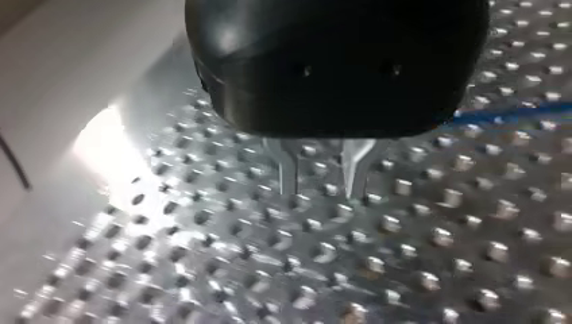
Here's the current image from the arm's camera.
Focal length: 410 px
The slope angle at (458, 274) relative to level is 0 deg.
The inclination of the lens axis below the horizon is 46 deg.
